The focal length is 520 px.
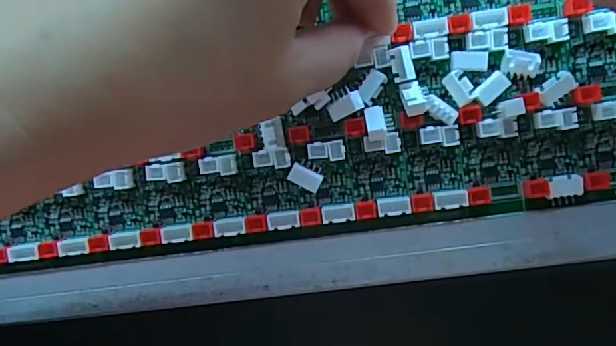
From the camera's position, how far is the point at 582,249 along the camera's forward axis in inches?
8.00

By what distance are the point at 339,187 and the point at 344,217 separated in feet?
0.043

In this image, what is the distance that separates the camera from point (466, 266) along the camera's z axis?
20.7 centimetres

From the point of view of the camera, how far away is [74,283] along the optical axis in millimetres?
219

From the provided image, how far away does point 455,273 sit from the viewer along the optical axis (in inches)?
8.15

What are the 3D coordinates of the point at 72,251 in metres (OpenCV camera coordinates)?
(-0.098, 0.033, 0.215)

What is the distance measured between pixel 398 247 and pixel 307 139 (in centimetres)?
5.7

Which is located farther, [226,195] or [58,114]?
[226,195]

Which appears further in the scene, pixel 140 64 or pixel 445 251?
pixel 445 251

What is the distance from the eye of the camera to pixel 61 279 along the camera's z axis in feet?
0.720

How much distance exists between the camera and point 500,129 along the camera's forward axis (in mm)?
198

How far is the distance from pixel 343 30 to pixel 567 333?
229mm

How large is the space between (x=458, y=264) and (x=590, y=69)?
0.091 meters

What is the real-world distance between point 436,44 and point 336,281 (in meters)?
0.102

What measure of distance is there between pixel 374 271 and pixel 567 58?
11.2 centimetres

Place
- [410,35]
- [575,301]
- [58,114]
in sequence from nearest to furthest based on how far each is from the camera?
[58,114] < [410,35] < [575,301]

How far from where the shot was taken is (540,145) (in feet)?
0.667

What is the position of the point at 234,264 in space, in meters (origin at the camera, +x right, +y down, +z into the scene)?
(-0.031, 0.038, 0.215)

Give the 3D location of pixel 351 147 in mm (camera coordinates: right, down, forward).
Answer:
(18, -10, 208)

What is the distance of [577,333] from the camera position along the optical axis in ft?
0.948

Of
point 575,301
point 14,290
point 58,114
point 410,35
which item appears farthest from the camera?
point 575,301

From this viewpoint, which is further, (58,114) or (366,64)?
(366,64)

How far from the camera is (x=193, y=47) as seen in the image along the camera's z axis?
118 millimetres
